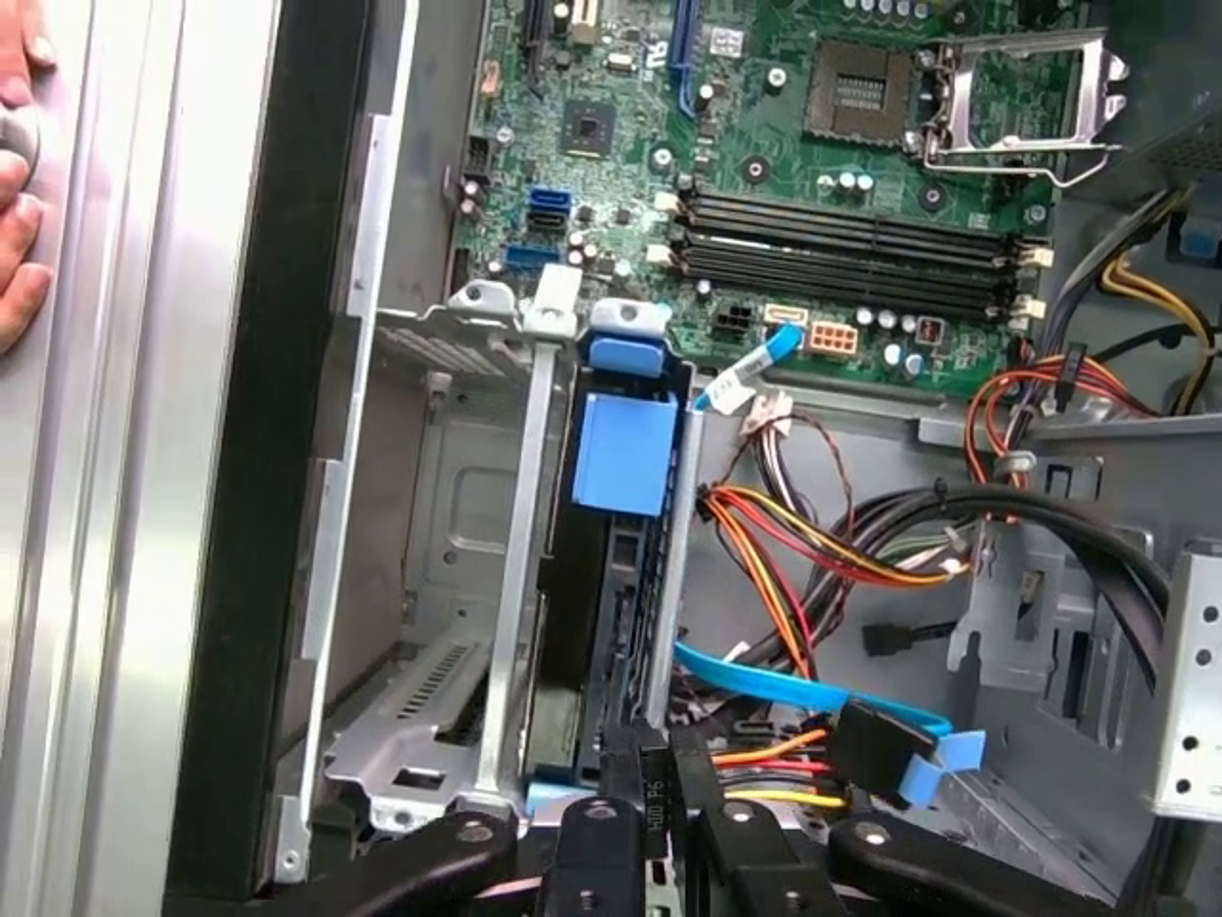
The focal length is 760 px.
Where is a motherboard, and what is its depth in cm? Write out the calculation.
Position in the image: (715, 153)
Endpoints: (468, 142), (1052, 203)
Apparent span = √((1052 − 468)² + (203 − 142)²) = 587 px
Actual span ≈ 24.5 cm
Distance from the camera = focal length × actual span ÷ apparent span = 760 × 24.5 ÷ 587 = 31.7 cm
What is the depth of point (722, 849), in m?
0.099
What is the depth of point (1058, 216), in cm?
32.4
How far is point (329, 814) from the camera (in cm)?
16.6
